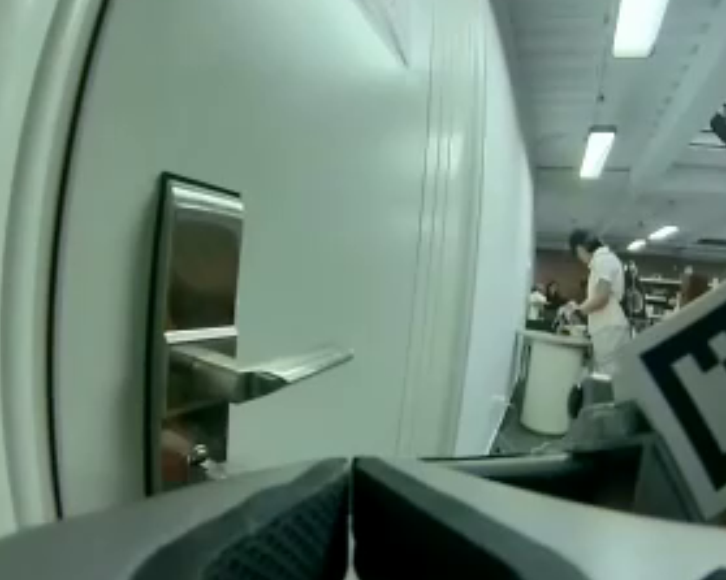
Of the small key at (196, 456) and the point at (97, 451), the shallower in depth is the point at (97, 451).
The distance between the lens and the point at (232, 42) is 10.0 in.
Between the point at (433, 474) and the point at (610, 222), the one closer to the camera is the point at (433, 474).
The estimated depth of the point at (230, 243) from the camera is 10.5 in.
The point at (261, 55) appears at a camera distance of 11.1 in.
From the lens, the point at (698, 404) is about 4.1 in away.
